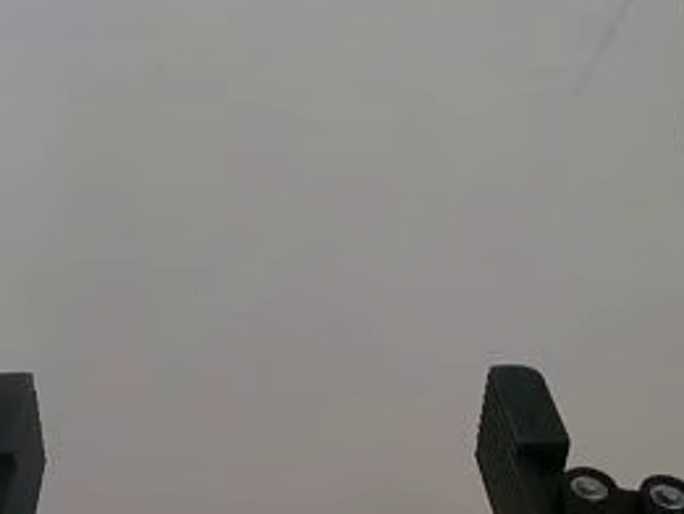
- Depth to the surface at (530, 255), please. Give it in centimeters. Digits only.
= 49.9
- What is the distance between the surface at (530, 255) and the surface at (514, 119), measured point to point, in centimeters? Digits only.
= 6.6
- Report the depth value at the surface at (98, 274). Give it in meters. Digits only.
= 0.401
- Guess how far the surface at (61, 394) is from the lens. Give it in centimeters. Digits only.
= 40.8
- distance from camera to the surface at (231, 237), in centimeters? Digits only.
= 42.3
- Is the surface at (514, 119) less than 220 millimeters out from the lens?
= No.
